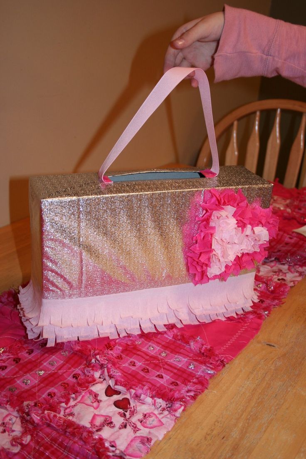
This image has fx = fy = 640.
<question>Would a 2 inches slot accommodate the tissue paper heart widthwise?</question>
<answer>no</answer>
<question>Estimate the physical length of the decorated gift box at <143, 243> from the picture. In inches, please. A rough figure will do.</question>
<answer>At its longest, the decorated gift box at <143, 243> measures roughly 14 inches.</answer>
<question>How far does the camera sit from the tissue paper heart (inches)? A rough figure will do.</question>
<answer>The distance between the lens and the tissue paper heart is 34 inches.</answer>
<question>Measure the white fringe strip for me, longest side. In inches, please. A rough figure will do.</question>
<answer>Judging from the image, the white fringe strip is about 13 inches long.</answer>
